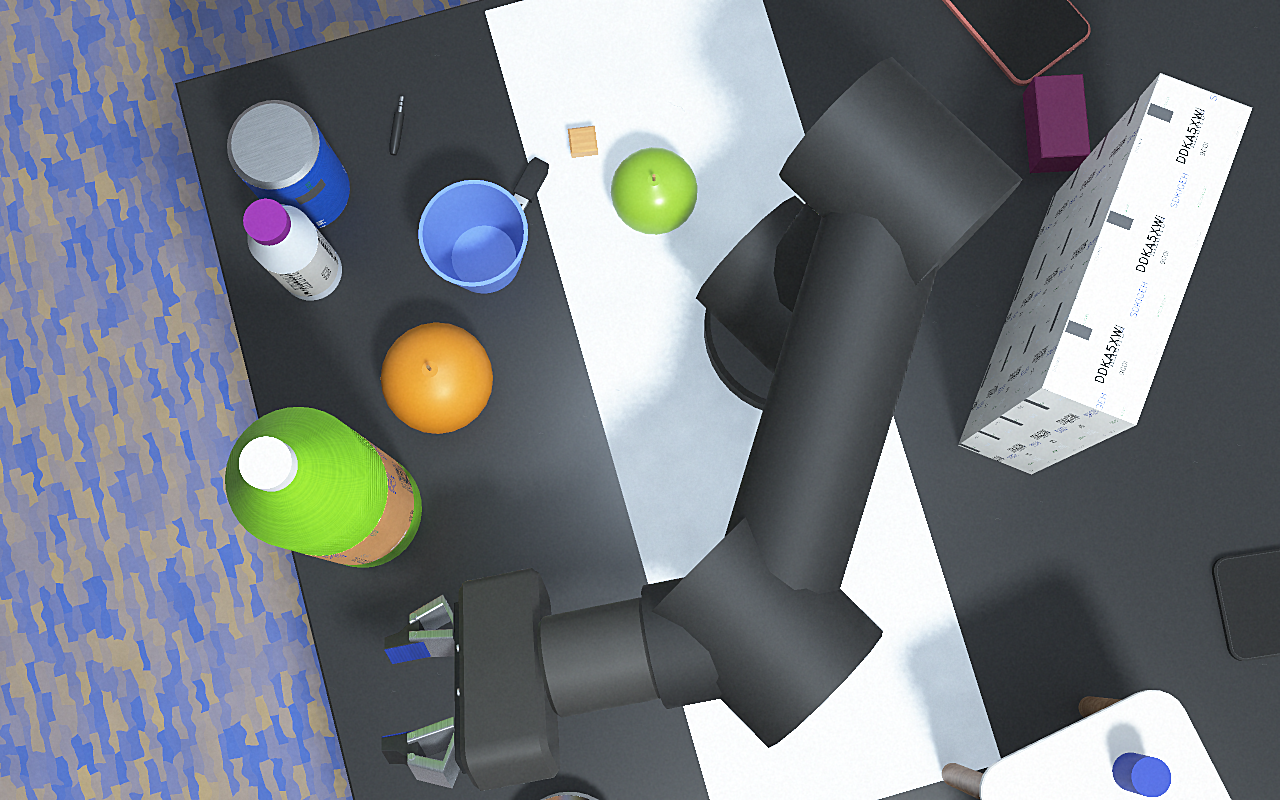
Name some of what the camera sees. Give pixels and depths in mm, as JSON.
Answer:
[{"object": "can", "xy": [288, 160], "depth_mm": 1140}, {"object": "box", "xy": [1056, 123], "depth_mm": 1221}]

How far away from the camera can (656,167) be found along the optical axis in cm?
120.0

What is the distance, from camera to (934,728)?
1193mm

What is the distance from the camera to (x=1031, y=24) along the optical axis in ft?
4.160

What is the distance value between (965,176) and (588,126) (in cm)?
38.3

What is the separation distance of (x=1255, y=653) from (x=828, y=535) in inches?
16.28

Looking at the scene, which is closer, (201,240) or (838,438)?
(838,438)

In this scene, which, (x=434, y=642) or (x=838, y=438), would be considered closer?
(x=838, y=438)

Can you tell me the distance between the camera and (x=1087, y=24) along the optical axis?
49.90 inches

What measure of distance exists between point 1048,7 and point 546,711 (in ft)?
2.258

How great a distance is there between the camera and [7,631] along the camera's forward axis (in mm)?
1846

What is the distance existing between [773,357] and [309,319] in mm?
374

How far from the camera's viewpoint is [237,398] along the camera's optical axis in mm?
1884

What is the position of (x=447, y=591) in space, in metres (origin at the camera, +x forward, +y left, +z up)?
(1.213, 0.145, -0.144)

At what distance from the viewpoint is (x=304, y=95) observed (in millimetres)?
1275

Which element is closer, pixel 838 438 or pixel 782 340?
pixel 838 438

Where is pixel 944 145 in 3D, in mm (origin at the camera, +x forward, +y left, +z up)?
(967, -183, 153)

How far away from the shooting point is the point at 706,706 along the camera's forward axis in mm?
1198
